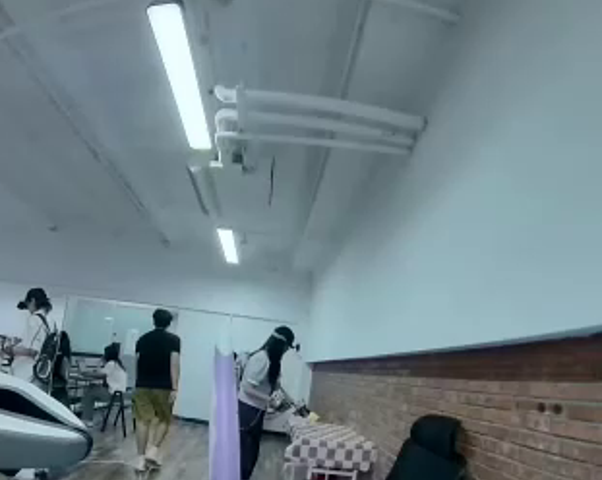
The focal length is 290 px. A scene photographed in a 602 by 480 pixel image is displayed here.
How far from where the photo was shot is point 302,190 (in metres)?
3.199

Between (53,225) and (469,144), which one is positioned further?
(53,225)

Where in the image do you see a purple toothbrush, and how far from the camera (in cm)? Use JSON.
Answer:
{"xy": [221, 475], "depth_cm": 8.2}

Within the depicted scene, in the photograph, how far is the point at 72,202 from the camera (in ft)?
11.503

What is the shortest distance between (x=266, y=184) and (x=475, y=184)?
5.426ft

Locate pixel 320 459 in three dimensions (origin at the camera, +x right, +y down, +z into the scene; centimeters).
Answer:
(20.0, 143.5, 160.9)

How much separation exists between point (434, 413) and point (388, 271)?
98.0 centimetres

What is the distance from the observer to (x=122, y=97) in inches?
85.25

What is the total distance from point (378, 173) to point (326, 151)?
1.491 ft

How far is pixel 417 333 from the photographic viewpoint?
1.495 m

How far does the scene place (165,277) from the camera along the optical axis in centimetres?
468.4

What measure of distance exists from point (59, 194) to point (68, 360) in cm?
279.4

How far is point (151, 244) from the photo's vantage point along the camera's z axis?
15.988ft

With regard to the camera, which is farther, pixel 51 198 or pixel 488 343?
pixel 51 198

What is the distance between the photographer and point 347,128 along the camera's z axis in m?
1.861

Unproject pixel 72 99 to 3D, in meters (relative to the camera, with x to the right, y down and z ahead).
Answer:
(-1.829, -1.359, 2.067)

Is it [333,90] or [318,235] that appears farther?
[318,235]

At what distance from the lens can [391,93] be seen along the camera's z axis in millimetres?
1999
